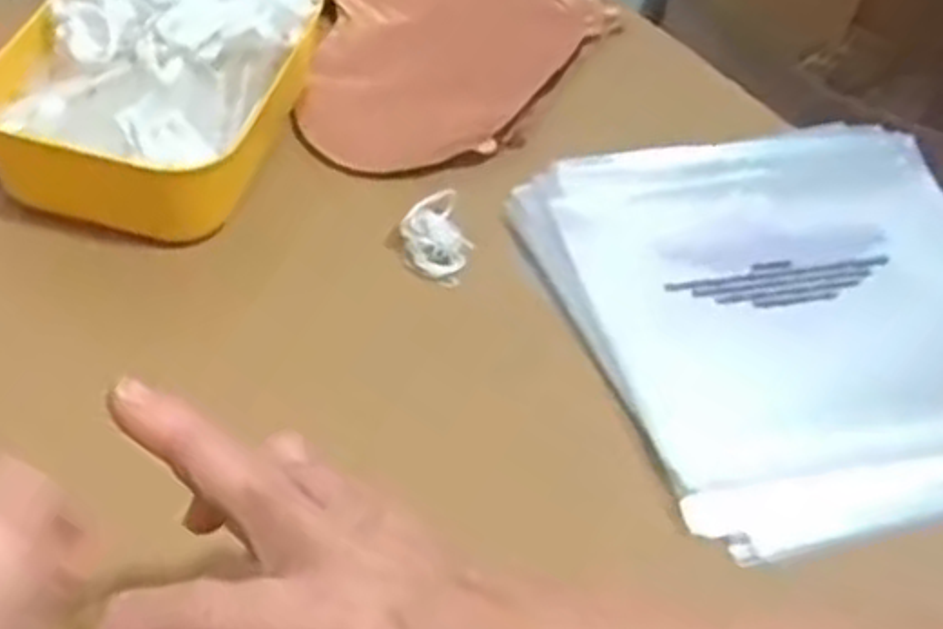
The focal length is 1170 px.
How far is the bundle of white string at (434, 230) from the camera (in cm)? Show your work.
Edge pixels: (422, 198), (449, 283)
True size ≈ 4.4 cm
Size in the image = √((449 − 422)² + (283 − 198)²) = 89 px
Depth = focal length × true size / size in the image = 1170 × 4.4 / 89 = 57.8 cm
